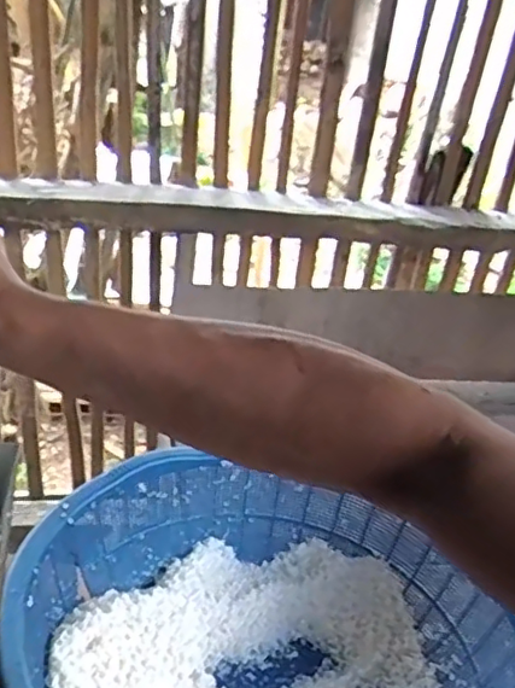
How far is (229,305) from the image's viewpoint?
3.674ft

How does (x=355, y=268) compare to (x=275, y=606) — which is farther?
(x=355, y=268)

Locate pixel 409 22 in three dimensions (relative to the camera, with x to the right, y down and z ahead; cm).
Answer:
(25.5, -53.9, 124.6)

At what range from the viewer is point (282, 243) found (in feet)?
3.858

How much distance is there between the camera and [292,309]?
1.141 meters

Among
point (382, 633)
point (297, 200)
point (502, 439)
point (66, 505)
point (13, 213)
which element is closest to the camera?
point (502, 439)

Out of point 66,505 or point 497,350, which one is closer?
point 66,505

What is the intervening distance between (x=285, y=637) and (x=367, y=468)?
40.7 centimetres

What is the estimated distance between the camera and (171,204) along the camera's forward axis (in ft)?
3.404

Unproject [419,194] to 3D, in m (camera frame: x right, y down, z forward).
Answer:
(0.266, -0.244, 1.198)

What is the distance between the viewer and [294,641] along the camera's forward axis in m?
0.684

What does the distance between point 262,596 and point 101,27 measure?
0.797 meters

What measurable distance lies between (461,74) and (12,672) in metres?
1.120

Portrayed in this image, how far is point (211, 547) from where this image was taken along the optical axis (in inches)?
28.52

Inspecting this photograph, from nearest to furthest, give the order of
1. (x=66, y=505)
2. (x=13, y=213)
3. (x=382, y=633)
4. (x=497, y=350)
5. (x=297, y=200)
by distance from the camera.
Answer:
(x=66, y=505) → (x=382, y=633) → (x=13, y=213) → (x=297, y=200) → (x=497, y=350)

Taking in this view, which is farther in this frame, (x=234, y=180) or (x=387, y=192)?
(x=234, y=180)

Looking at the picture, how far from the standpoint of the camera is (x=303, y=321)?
1.162 meters

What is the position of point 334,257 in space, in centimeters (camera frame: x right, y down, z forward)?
(12.7, -14.1, 118.0)

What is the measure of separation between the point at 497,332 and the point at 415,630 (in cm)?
68.4

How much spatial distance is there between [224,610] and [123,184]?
26.02 inches

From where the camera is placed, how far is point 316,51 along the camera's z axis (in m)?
1.065

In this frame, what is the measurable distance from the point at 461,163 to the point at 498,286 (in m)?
0.210

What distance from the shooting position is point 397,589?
0.685 meters
